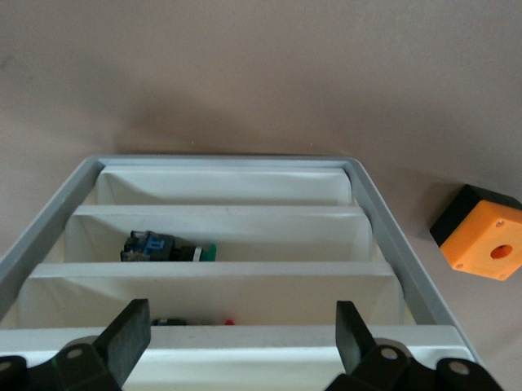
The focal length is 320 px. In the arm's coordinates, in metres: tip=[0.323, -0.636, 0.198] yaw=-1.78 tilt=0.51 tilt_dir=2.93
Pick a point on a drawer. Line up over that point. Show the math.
Drawer: at (245, 351)
Where the gripper would land: (252, 147)
Offset right in the image: about 0.001 m
Offset up in the image: about -0.006 m
Image right, in the arm's axes = (cos(yaw), sin(yaw)) = (cos(-1.78), sin(-1.78)) = (-0.208, -0.978)
Image up, in the arm's axes = (-sin(yaw), cos(yaw)) = (0.978, -0.208)
Move = offset right * image right + offset up * image up = 0.001 * (-0.208, -0.978) + (-0.006) * (0.978, -0.208) = (-0.006, 0.000) m
New position = tip + move = (0.323, -0.636) + (-0.006, 0.000) = (0.317, -0.636) m
Distance to move = sqrt((-0.006)^2 + 0.000^2) = 0.006 m
Lined up already (within 0.02 m)? 0.006 < 0.02, so yes
